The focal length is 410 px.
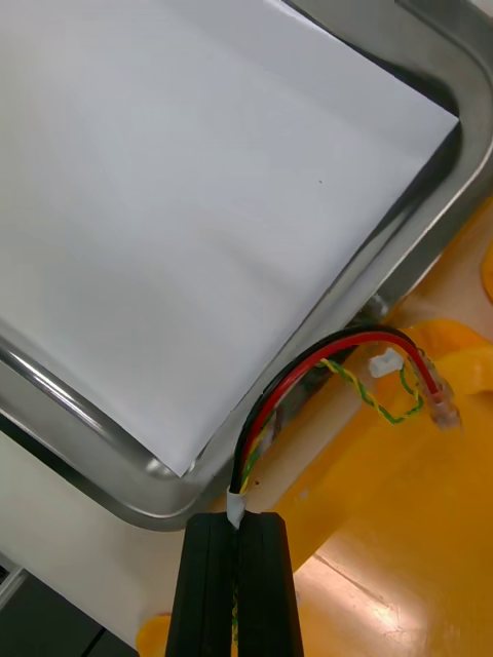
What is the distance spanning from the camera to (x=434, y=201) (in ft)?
0.508

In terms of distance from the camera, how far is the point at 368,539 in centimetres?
22.1

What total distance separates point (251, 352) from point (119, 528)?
15.0 cm

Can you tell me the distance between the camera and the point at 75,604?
28.3 centimetres

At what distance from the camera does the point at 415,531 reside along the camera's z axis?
21.4 cm

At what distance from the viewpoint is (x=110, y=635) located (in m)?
0.291

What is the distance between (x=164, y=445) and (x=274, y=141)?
16.6 centimetres

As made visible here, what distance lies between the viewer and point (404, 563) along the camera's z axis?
0.723 feet

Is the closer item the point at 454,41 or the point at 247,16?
the point at 454,41

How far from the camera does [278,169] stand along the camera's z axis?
179 mm

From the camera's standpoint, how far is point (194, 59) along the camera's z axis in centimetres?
17.4

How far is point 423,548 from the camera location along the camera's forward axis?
8.50 inches

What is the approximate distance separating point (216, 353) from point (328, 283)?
6.5 centimetres

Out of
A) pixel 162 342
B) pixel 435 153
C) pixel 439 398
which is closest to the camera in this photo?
pixel 439 398

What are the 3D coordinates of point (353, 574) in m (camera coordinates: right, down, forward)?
(0.066, 0.140, 0.228)

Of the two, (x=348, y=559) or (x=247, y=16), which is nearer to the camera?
(x=247, y=16)

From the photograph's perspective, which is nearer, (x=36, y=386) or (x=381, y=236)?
(x=381, y=236)

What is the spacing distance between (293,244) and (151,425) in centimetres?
12.5

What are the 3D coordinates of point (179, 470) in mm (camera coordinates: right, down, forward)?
(-33, 80, 226)

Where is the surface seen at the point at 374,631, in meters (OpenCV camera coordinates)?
(0.080, 0.179, 0.235)

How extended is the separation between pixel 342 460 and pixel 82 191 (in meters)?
0.170

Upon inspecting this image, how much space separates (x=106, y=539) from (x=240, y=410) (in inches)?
5.45

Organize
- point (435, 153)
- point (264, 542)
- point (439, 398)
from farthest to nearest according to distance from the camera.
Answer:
point (435, 153) → point (439, 398) → point (264, 542)
